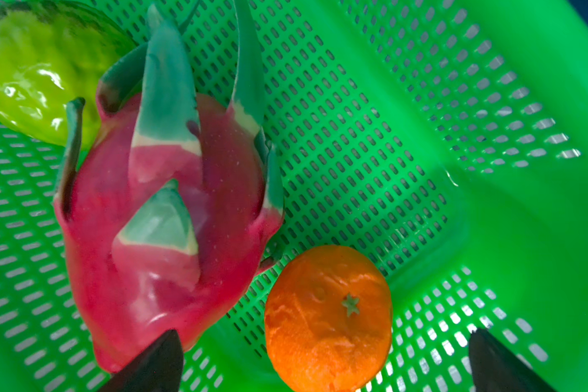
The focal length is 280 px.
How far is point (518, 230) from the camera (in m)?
0.15
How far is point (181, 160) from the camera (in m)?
0.11
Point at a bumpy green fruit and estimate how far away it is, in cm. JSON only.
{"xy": [31, 75], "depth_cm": 13.2}
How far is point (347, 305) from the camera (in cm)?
14.4
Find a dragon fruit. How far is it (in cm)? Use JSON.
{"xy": [162, 223], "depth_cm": 9.6}
